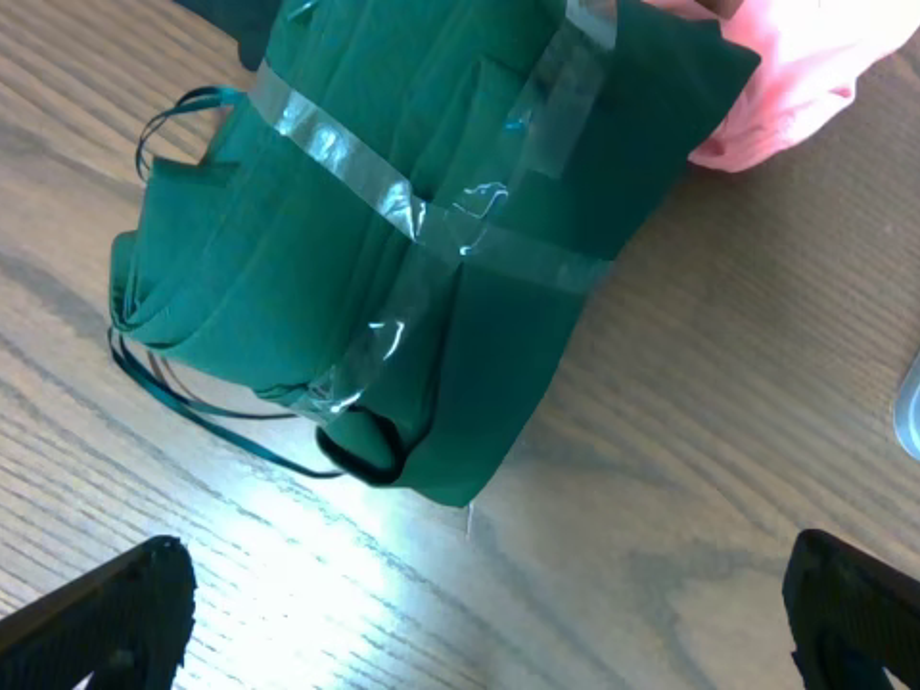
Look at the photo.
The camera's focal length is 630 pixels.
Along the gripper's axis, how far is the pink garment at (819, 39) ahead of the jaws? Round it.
About 0.16 m
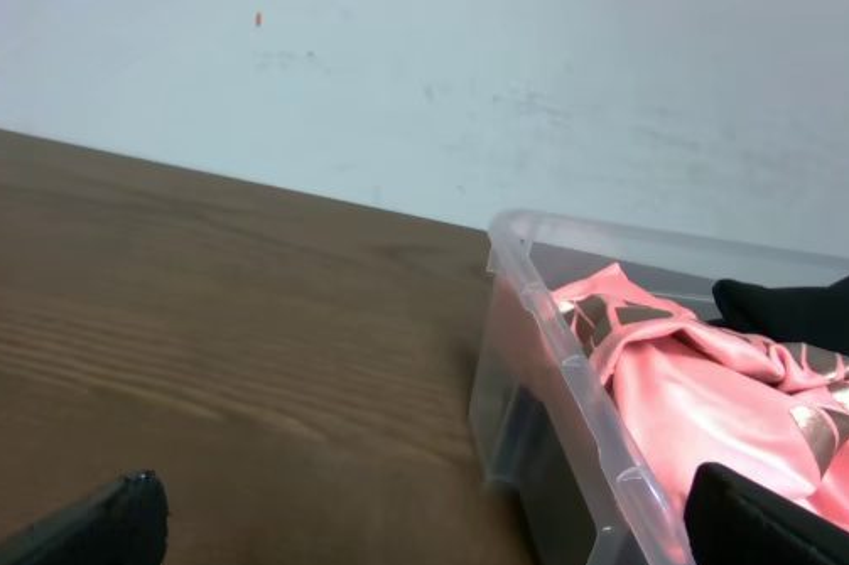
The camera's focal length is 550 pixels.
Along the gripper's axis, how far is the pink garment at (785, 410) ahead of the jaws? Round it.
About 0.07 m
